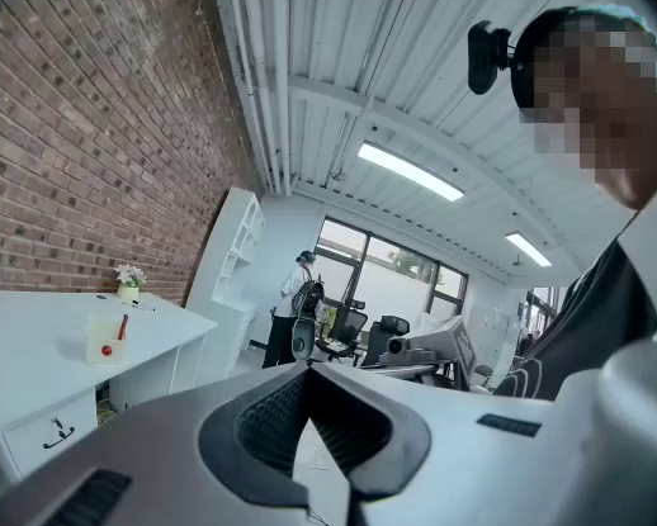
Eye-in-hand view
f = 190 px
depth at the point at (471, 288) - 3.78 metres
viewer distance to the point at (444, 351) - 0.19 metres
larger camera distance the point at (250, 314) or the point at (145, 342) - the point at (250, 314)
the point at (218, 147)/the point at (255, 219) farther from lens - the point at (255, 219)
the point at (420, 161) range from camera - 1.94 metres
